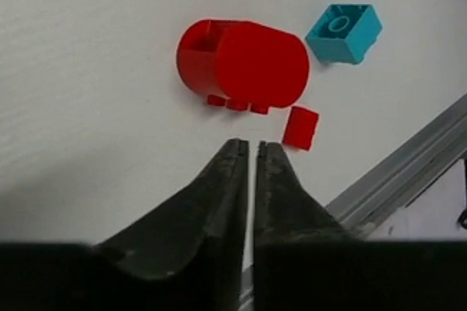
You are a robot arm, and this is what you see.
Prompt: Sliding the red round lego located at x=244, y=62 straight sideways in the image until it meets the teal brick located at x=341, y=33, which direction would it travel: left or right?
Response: right

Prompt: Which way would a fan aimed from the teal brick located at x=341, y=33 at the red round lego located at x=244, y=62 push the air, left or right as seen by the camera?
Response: left

